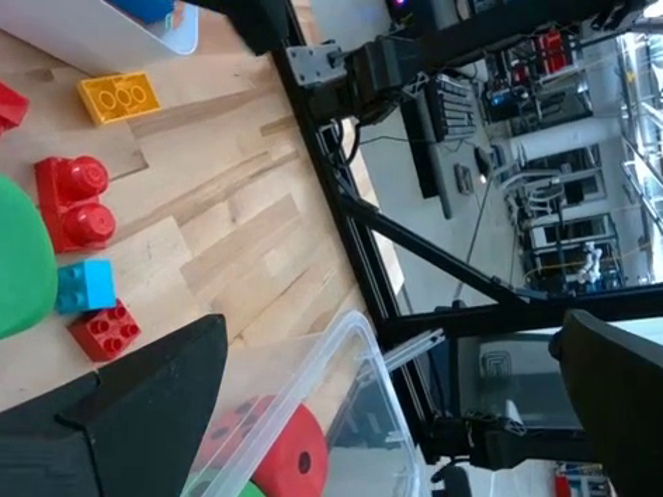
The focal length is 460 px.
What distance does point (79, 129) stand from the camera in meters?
0.344

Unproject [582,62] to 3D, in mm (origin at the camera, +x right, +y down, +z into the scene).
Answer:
(2507, -1861, 4429)

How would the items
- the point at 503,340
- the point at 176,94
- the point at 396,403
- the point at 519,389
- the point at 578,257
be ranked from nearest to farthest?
the point at 396,403
the point at 176,94
the point at 519,389
the point at 503,340
the point at 578,257

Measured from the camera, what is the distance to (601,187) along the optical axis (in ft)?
15.013

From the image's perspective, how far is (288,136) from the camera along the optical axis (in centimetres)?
60.1

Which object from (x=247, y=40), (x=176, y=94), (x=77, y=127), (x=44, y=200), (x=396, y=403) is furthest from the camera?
(x=176, y=94)

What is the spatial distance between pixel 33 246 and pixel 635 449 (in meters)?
0.249

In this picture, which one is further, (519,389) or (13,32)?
(519,389)

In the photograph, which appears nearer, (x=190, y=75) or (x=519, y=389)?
(x=190, y=75)

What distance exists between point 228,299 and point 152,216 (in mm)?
109

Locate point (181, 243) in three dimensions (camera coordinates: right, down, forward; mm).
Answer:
(-133, -4, 410)

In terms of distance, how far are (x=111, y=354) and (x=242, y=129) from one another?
0.965 feet

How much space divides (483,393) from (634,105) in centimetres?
368.8

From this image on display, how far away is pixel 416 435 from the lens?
79.6 cm

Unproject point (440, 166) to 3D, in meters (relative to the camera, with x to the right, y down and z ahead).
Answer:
(0.248, -0.186, 1.027)

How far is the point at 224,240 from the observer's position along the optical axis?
1.506ft

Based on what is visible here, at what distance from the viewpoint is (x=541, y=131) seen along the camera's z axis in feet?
15.508

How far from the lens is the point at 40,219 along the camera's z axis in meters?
0.230

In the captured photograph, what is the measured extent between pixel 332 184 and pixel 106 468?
0.600m

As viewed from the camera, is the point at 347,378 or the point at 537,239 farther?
the point at 537,239

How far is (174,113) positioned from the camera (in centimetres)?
43.2

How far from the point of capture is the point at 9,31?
30.8 centimetres

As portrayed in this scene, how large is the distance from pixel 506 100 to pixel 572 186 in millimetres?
1170
